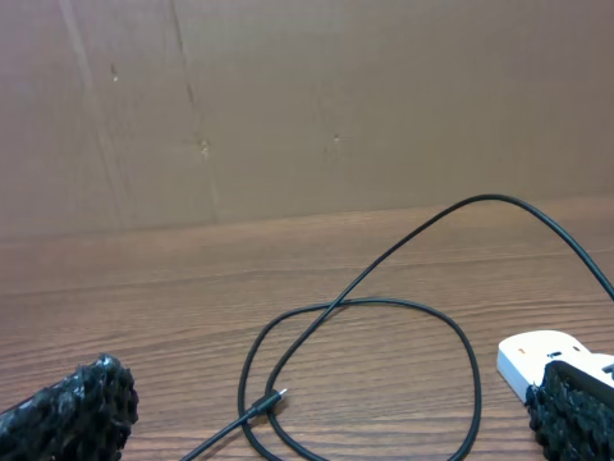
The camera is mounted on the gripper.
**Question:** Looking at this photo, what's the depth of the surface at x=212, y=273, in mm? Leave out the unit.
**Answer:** 513

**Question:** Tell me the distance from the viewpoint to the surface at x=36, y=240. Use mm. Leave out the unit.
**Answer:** 677

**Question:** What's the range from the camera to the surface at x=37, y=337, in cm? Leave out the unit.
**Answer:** 44

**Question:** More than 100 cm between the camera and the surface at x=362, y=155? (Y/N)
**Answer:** N

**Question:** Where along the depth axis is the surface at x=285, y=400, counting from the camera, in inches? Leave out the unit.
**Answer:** 13

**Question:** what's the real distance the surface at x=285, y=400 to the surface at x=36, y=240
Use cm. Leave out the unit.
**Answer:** 55

